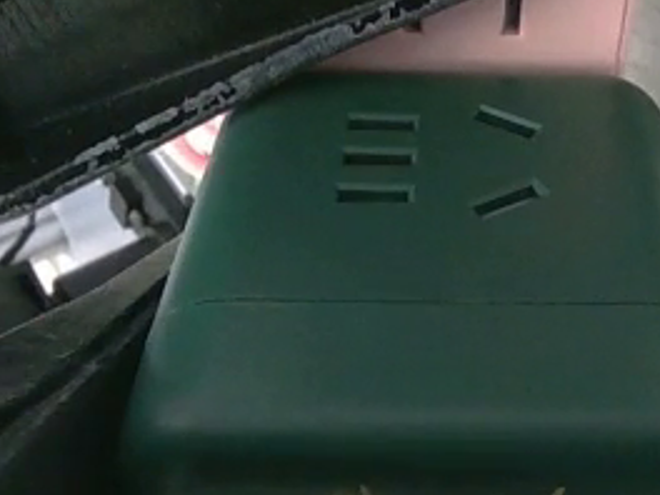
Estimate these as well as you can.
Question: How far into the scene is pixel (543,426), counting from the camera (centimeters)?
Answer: 8.9

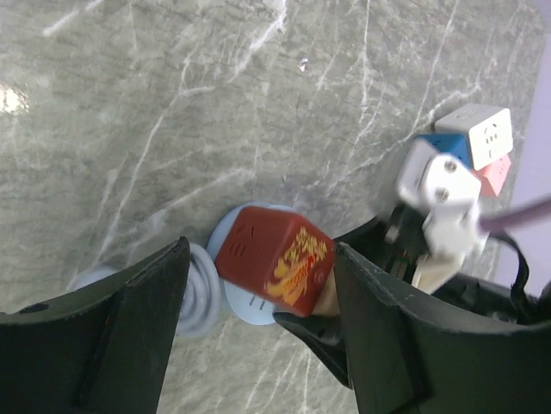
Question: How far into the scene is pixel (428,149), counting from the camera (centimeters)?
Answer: 16.3

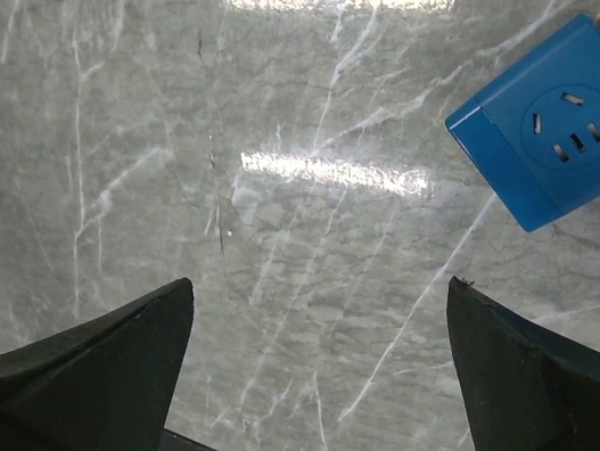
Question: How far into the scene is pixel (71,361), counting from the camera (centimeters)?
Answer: 8.6

